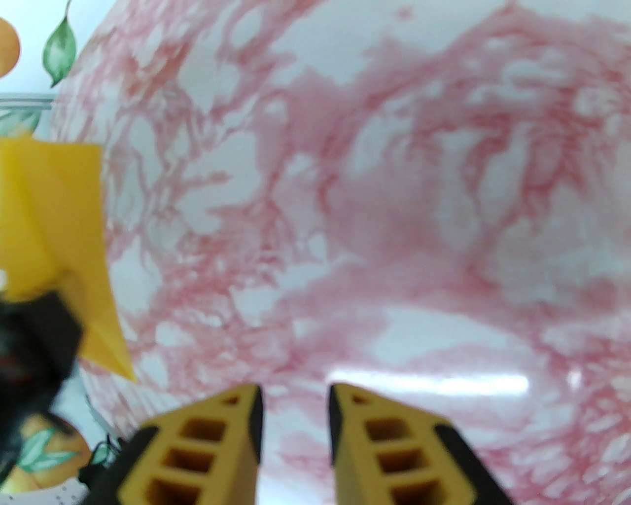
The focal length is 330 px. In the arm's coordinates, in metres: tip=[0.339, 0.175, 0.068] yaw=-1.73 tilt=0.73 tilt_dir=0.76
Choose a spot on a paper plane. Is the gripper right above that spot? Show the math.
Paper plane: at (54, 197)
Where the gripper would land: (388, 337)
Offset right in the picture: about -0.176 m
Offset up in the picture: about 0.074 m
Picture right, in the arm's axes = (cos(yaw), sin(yaw)) = (cos(-1.73), sin(-1.73)) = (-0.159, -0.987)
Picture up, in the arm's axes = (-sin(yaw), cos(yaw)) = (0.987, -0.159)
Move = offset right * picture right + offset up * picture up = -0.176 * (-0.159, -0.987) + 0.074 * (0.987, -0.159) = (0.101, 0.162) m
Target = tip + move = (0.339, 0.175) + (0.101, 0.162) = (0.440, 0.337) m
Distance to move = sqrt(0.101^2 + 0.162^2) = 0.191 m
Lined up (within 0.02 m)? 0.191 >= 0.02, so no
